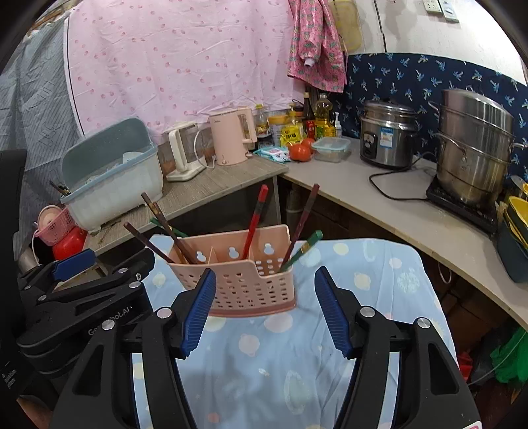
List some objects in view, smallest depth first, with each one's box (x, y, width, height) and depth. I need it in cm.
- green chopstick: [279, 230, 44, 42], 19.7 cm
- red chopstick: [242, 184, 26, 76], 27.7 cm
- red chopstick: [281, 183, 38, 85], 28.2 cm
- pink plastic basket: [169, 225, 126, 92], 29.3 cm
- brown chopstick: [141, 192, 59, 72], 32.0 cm
- light blue plastic bin: [61, 118, 102, 113], 47.8 cm
- silver rice cooker: [360, 101, 58, 68], 58.8 cm
- pink electric kettle: [209, 107, 48, 58], 74.9 cm
- clear plastic food container: [312, 137, 39, 26], 75.2 cm
- red tomato: [289, 144, 22, 18], 80.4 cm
- cooking oil bottle: [315, 93, 21, 47], 84.5 cm
- cooking oil bottle: [254, 104, 14, 31], 99.0 cm

